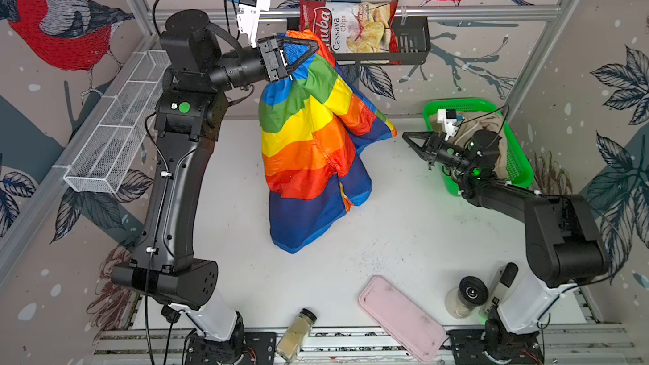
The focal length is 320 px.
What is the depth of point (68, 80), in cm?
70.4
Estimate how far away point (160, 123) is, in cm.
44.4
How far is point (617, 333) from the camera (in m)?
0.780
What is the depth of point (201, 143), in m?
0.442
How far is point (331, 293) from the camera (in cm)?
82.2
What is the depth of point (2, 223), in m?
0.558
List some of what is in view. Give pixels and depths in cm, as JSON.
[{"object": "pink rectangular case", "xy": [407, 323], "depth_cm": 75.6}, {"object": "spice jar black lid", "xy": [300, 327], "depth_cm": 75.1}]
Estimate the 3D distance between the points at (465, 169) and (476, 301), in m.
0.290
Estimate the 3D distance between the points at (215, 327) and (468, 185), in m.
0.596
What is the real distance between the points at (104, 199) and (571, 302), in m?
1.195
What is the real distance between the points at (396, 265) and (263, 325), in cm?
37.0
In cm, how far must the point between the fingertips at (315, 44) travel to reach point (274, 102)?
14.6
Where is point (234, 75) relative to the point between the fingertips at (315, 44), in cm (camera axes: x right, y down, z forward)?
-12.0, 6.4, -5.6
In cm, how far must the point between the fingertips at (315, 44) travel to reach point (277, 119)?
17.7
